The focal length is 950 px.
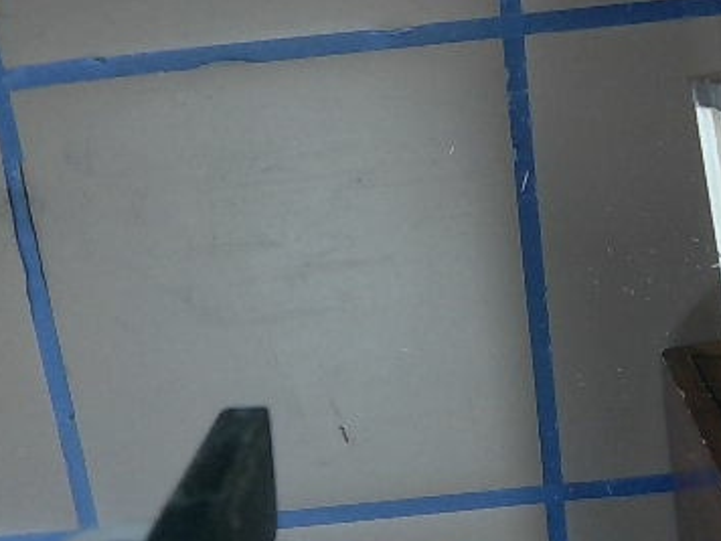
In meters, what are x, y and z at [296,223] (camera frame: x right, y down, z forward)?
(-0.029, -0.022, 0.452)

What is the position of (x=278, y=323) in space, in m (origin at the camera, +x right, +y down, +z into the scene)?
(-0.038, 0.025, 0.467)

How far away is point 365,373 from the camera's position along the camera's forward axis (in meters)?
0.470

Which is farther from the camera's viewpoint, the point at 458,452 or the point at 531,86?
the point at 458,452

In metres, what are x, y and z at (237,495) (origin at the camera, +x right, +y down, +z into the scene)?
(-0.016, 0.029, 0.130)

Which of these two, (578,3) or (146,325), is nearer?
(578,3)

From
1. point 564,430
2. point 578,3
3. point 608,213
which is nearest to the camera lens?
point 578,3

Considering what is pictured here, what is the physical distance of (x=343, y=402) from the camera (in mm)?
475

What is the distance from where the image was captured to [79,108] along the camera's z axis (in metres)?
0.448

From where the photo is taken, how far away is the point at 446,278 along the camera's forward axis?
1.479ft

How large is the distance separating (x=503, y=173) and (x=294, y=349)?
13.2 centimetres

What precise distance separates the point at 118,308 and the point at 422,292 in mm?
145

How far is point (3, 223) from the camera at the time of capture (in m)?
0.468

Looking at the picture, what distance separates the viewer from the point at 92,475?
1.648ft

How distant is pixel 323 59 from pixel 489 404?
184 millimetres

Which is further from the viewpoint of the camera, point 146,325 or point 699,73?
point 146,325

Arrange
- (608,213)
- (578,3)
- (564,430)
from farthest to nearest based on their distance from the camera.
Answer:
1. (564,430)
2. (608,213)
3. (578,3)

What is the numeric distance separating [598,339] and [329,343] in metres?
0.130

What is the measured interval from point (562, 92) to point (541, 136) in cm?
2.2

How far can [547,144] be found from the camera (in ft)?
1.399

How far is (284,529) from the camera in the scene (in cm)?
50.0

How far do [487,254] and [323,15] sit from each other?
0.133 meters

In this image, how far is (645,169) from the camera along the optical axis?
1.391 ft
